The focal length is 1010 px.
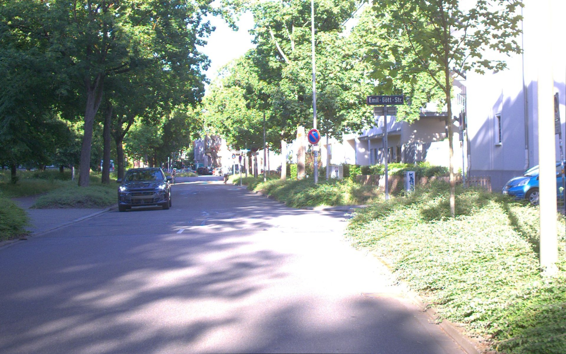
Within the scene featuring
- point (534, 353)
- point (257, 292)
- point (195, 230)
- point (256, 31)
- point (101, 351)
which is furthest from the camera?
point (256, 31)

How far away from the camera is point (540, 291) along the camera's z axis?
7705mm

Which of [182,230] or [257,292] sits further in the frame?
[182,230]

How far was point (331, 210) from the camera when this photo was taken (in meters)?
31.8

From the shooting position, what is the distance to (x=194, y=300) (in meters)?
11.4

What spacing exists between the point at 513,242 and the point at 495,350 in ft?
12.1

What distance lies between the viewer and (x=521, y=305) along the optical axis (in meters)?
7.68

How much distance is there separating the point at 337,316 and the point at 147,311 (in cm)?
201

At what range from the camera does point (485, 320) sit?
26.2ft

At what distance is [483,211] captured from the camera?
16773 mm

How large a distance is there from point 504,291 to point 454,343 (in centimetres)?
65

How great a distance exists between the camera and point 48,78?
45.7 m

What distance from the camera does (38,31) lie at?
141 feet

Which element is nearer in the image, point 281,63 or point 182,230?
point 182,230

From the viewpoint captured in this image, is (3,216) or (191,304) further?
(3,216)

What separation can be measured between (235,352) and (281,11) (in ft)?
145

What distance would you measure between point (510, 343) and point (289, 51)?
48.0m

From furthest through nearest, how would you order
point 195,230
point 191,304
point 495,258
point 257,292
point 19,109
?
1. point 19,109
2. point 195,230
3. point 257,292
4. point 191,304
5. point 495,258

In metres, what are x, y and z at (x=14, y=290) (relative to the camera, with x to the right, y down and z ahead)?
(-3.36, 1.47, 12.75)

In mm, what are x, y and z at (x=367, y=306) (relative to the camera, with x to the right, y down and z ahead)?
(954, 1453, 11122)

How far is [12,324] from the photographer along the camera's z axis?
32.4ft

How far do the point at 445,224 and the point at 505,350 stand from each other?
6743mm

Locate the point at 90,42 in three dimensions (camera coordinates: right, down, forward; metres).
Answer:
(-8.03, -5.49, 42.67)
